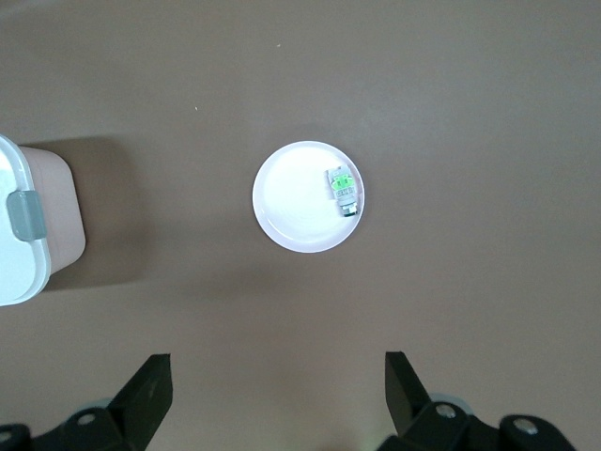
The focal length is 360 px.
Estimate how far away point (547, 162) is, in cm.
59.7
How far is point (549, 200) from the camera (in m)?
0.608
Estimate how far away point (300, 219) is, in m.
0.616
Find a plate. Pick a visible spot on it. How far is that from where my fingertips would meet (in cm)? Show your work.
Where the fingertips would meet: pixel (278, 359), depth ~ 16.4 cm
Plate: pixel (295, 204), depth ~ 61.2 cm
Forward = object depth - fingertip depth = 61.2 - 16.4 = 44.8 cm
Right of the fingertips ~ -0.2 cm
Down from the fingertips ~ -9.8 cm
Total distance = sqrt(forward**2 + right**2 + down**2) = sqrt(44.8**2 + (-0.2)**2 + (-9.8)**2) = 45.9 cm
